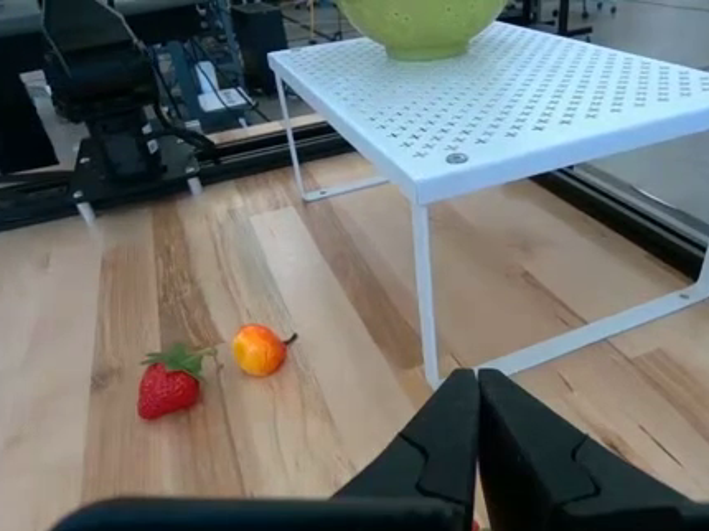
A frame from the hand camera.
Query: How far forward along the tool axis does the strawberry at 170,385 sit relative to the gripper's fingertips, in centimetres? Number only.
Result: 16.9
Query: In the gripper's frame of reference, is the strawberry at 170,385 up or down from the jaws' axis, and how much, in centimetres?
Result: 9.7 down
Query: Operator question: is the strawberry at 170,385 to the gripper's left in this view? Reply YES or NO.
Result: YES.
